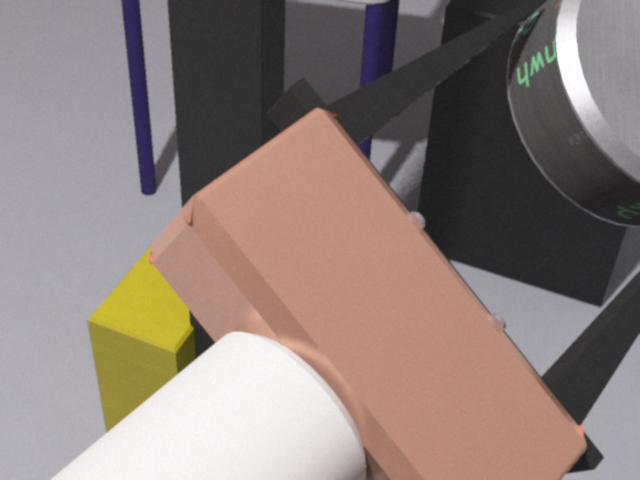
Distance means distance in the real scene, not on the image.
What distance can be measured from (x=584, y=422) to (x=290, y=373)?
4.274 ft

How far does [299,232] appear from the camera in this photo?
238 mm

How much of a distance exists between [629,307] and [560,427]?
58 mm

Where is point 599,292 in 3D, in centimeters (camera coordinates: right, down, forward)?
(45.0, 8.5, 159.7)

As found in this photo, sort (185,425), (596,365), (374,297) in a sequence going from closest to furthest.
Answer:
(185,425) → (374,297) → (596,365)

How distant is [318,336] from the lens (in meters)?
0.232

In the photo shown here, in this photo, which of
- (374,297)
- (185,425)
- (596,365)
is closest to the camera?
(185,425)

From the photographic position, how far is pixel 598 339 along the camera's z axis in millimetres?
284

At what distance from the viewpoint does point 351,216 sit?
245 mm

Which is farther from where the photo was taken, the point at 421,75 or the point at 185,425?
the point at 421,75

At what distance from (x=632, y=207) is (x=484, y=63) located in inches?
45.19

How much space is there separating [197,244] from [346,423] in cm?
5.4

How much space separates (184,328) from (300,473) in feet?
3.046

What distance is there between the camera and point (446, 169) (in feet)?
5.153

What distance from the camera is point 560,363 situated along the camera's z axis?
0.934 ft

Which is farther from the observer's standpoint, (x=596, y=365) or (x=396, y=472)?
(x=596, y=365)

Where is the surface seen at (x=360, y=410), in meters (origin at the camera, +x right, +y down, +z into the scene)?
(0.009, 0.040, 0.232)

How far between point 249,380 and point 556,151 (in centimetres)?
13.8

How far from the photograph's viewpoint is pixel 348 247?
0.242m

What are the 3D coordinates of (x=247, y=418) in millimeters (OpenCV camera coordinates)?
(-16, 39, 216)

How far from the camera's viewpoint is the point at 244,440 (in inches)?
8.41

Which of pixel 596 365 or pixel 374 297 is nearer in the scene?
pixel 374 297

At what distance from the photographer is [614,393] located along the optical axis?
1.486 metres
